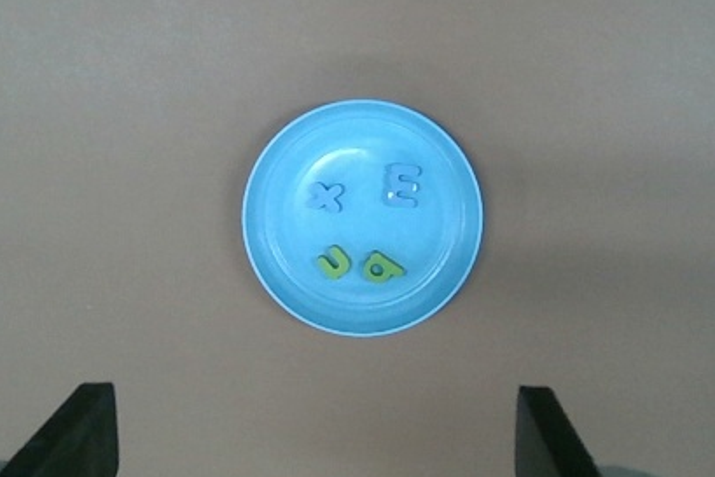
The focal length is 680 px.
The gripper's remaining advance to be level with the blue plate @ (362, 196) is 0.420 m.
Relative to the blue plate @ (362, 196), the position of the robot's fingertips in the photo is lower.
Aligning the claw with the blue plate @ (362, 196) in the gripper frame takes 0.013 m to the right and 0.001 m up.
